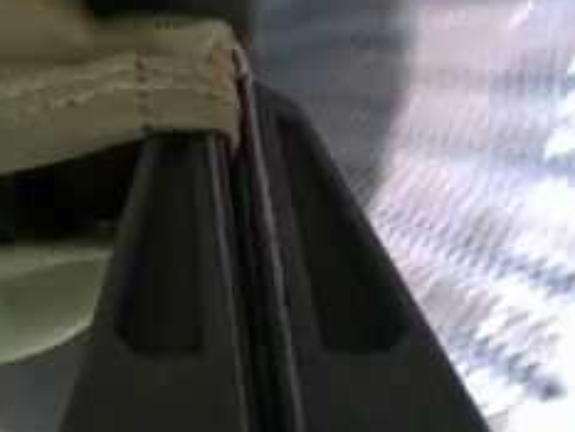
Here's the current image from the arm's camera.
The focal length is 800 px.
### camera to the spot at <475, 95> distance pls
approx. 0.405 meters

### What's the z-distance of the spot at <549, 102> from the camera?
approx. 0.377 meters

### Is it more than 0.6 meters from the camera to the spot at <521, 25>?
nope

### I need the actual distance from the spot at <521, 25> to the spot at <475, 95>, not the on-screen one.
approx. 0.039 meters

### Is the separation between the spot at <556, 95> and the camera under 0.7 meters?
yep

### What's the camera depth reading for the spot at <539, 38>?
approx. 0.379 meters

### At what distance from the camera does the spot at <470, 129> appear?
approx. 0.406 meters

